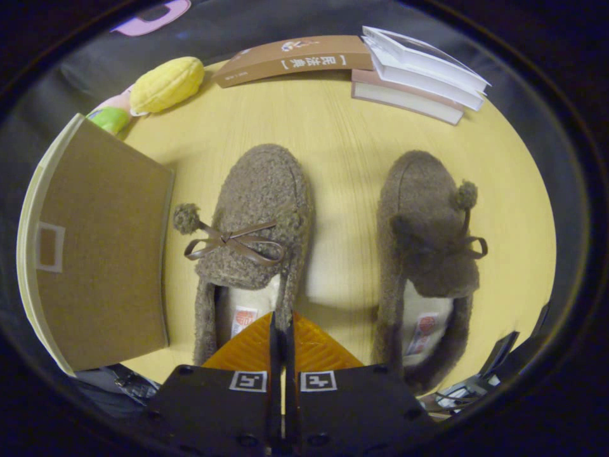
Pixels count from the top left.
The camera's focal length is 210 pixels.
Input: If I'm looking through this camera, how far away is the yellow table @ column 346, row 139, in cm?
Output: 21.8cm.
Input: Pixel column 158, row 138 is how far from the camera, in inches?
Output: 11.1in.
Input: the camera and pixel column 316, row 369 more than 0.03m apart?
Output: Yes.
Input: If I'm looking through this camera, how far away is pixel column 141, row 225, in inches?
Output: 7.2in.
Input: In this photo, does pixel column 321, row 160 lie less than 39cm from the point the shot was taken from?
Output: Yes.
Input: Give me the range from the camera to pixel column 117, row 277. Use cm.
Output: 13.7cm.
